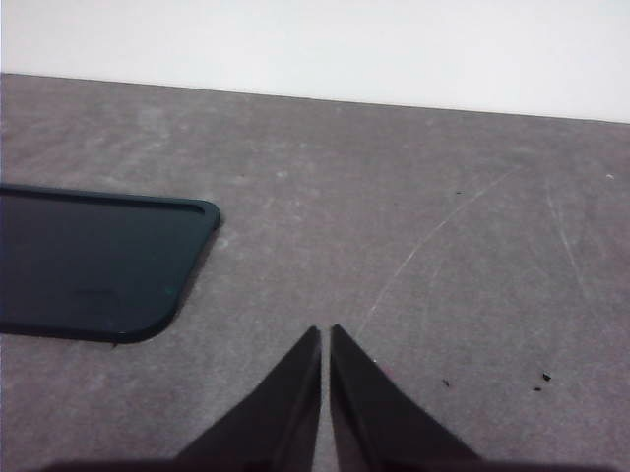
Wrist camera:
(1) I need the depth offset of the surface at (283, 48) relative to the surface at (219, 289), please. In millimeters, please. Roughly is fine.
Solution: 336 millimeters
(2) need distance the black tray at (89, 270) to the surface at (219, 289)
In millimeters, please. Roughly is fine.
Solution: 92 millimeters
(3) Determine whether the surface at (138, 178) is positioned farther from the camera than the surface at (393, 262). Yes or no?
Solution: yes
(4) checking depth order, the surface at (79, 265) or the surface at (472, 408) nearer the camera?
Solution: the surface at (472, 408)
(5) Give me the depth of the black tray at (89, 270). In millimeters, please. Roughly is fine.
Solution: 310 millimeters
(6) I'd like the distance from the camera to the surface at (298, 382). In millimeters, please. Roughly is fine.
Solution: 90 millimeters
(7) Give the 3D distance separating the surface at (393, 262) and the surface at (283, 48). In millimeters, please. Roughly is fine.
Solution: 430 millimeters
(8) What distance is there between the surface at (298, 382) and the surface at (79, 265)? In millimeters, please. Roughly is fine.
Solution: 279 millimeters
